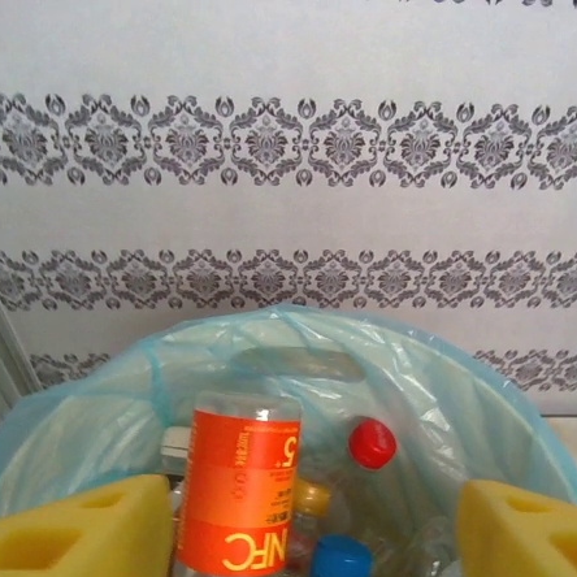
Edge to edge, the red cap seen at (x=372, y=443) spans 30 millimetres.
Along the camera's viewing axis, the blue cap seen at (x=342, y=567) is 251 millimetres out.
The red cap seen at (x=372, y=443) has a depth from the camera of 329 millimetres.
